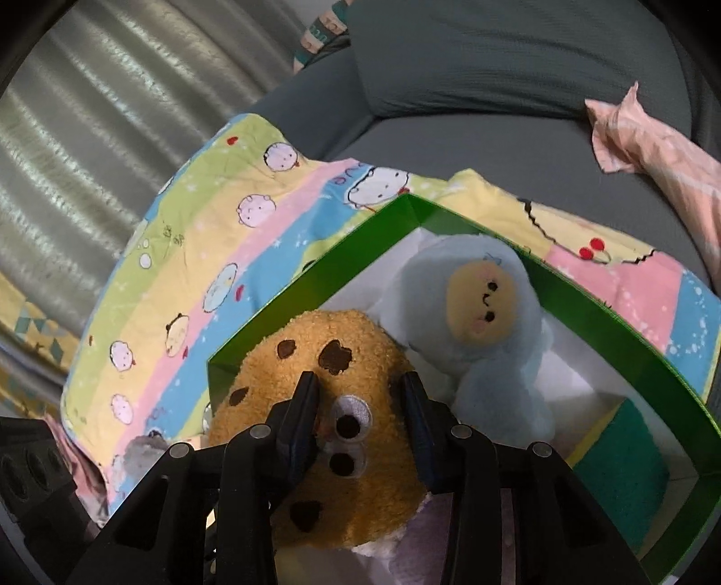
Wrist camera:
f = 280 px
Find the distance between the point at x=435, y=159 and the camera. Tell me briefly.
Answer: Its depth is about 346 millimeters.
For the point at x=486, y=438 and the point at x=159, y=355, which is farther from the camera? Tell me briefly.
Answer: Looks like the point at x=159, y=355.
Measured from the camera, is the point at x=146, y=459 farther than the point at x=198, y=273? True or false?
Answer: False.
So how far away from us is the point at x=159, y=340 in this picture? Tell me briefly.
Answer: Depth: 482 millimeters.
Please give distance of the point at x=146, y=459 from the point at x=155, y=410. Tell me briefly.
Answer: My estimate is 145 millimeters.
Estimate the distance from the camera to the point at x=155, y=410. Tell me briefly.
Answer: 383 millimeters or so.
